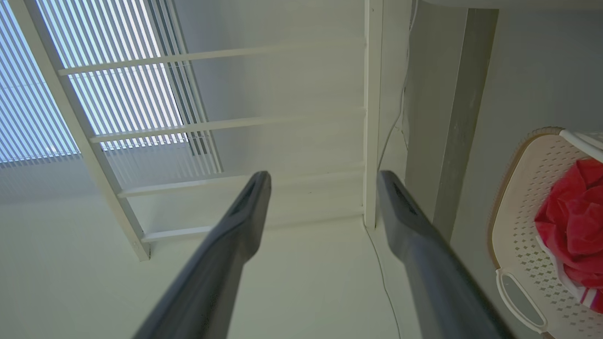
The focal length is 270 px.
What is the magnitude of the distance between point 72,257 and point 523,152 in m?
1.463

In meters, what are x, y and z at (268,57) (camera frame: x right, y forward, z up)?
(-0.114, 0.925, 0.392)

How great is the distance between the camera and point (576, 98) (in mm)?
395

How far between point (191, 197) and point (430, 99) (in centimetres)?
93.6

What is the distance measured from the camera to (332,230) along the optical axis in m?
1.011

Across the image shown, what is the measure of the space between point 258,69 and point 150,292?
0.907 m

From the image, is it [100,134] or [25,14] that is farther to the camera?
[100,134]

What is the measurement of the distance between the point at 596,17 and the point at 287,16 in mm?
765

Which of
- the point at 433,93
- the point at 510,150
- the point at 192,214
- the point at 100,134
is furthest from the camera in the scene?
the point at 192,214

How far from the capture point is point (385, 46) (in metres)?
0.862

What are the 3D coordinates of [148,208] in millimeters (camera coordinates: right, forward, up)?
(-605, 1089, -155)

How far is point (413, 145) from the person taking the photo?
909mm

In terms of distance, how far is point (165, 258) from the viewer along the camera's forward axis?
1055 millimetres

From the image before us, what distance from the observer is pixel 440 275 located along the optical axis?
0.214ft

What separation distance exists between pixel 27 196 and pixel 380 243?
1494 millimetres

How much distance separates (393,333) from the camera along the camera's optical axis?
92.1 cm

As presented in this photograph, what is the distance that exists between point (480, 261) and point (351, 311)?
0.457 metres

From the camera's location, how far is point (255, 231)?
0.089m

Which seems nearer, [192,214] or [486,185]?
[486,185]

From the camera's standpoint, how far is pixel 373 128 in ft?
2.625

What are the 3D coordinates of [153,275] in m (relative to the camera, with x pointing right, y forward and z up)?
(-0.555, 1.038, -0.397)

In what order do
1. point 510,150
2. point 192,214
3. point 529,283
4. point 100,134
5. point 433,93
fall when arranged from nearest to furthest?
point 529,283
point 510,150
point 433,93
point 100,134
point 192,214

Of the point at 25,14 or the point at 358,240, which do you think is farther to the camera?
the point at 358,240
